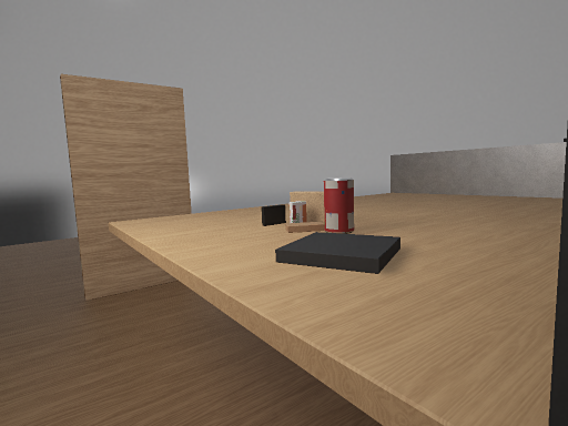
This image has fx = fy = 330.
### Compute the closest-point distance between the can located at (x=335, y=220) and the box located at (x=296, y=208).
7.1 cm.

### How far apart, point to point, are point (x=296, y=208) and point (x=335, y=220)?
12.8 cm.

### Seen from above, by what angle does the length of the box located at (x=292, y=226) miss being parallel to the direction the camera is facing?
82 degrees.

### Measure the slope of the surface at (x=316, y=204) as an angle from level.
90 degrees.

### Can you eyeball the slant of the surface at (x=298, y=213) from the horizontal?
90 degrees.

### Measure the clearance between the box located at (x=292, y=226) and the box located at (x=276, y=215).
8.5 cm.

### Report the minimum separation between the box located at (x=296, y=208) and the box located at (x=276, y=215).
7.0 cm.

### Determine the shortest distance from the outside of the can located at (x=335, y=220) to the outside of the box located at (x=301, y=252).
9.1 cm.

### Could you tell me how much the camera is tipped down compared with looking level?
7 degrees.

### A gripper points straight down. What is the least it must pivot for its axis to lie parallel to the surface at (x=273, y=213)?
0 degrees.

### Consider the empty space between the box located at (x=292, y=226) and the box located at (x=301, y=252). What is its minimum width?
12.2 cm.

